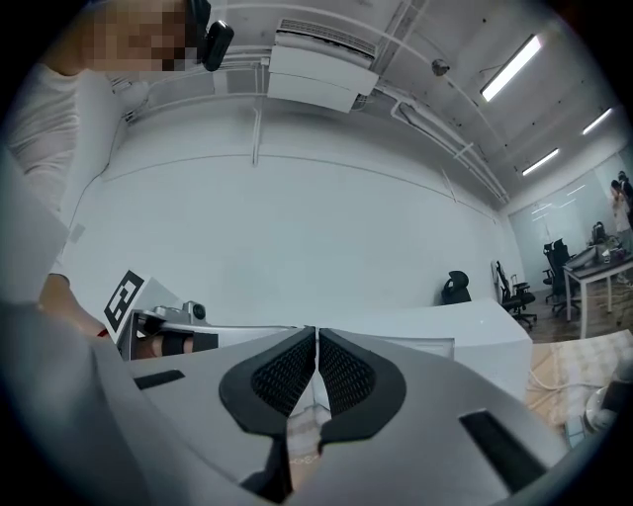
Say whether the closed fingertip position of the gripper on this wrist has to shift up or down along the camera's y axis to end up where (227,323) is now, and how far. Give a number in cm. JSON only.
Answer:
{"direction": "down", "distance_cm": 31.2}

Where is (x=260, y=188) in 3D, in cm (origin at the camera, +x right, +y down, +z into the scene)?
(-37.2, -43.2, 90.6)

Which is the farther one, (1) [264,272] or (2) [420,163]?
(2) [420,163]

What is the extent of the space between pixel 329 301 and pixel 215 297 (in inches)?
24.92

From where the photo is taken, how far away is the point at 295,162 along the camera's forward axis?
1042mm

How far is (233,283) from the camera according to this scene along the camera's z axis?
73.0 centimetres

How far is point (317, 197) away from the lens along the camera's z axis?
1.00 meters

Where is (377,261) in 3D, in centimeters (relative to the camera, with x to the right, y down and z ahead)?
(41.8, 5.3, 99.8)

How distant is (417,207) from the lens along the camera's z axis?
1312 mm

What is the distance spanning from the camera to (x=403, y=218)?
119.0cm

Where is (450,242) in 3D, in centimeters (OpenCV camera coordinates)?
(149.0, -12.4, 134.7)

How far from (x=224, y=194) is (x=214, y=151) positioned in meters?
0.46

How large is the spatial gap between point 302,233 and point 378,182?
0.90m

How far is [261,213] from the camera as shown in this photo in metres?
0.86

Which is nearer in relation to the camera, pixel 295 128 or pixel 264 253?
pixel 264 253

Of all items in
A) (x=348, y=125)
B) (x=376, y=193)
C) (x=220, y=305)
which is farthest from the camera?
(x=348, y=125)

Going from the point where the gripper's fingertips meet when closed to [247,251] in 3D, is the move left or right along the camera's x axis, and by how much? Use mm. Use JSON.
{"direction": "left", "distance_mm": 379}

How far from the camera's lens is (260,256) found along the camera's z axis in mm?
803

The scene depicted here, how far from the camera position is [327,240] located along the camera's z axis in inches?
36.78

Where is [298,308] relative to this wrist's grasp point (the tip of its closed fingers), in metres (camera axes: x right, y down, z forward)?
(-0.097, 0.249, 0.683)

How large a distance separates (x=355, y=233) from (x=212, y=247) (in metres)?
0.90

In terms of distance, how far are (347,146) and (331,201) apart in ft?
2.47

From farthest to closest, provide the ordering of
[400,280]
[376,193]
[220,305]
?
1. [376,193]
2. [400,280]
3. [220,305]

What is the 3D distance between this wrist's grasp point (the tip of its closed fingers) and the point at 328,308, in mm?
777

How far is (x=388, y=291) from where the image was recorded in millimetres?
965

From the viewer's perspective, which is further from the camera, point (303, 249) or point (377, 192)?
point (377, 192)

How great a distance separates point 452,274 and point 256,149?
6.171 ft
